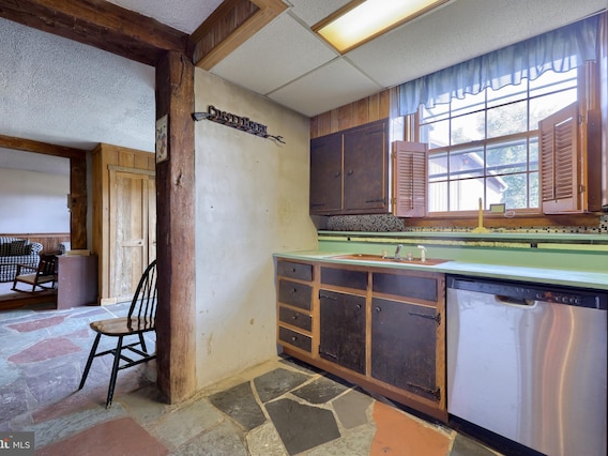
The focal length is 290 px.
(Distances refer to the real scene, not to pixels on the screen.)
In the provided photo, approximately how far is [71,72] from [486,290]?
3.42 metres

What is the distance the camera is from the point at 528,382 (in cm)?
143

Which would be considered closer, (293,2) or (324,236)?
(293,2)

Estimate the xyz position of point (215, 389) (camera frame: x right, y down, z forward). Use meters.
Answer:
(-0.66, 1.20, 2.14)

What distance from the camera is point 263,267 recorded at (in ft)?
8.58

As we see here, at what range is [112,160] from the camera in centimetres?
439

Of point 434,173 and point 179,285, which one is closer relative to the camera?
point 179,285

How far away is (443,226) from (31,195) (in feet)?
30.8

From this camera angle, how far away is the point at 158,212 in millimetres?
2051

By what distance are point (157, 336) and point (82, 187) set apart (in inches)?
163

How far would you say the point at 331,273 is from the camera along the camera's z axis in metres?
2.27

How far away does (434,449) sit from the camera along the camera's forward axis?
5.09ft

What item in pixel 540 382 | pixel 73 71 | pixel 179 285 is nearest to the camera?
pixel 540 382

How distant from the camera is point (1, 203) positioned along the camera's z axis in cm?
678

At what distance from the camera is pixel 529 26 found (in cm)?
170

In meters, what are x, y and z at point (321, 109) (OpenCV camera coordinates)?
(0.17, -1.17, 2.85)

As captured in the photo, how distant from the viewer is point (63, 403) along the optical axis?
75.7 inches

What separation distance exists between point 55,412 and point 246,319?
4.33 ft

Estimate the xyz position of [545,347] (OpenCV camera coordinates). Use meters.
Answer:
(1.16, 0.57, 1.39)

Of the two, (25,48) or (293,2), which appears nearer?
(293,2)

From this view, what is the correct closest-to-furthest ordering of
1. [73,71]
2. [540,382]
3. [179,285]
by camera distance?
[540,382] < [179,285] < [73,71]

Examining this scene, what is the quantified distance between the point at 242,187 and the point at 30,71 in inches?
77.1

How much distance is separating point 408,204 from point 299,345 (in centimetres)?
153
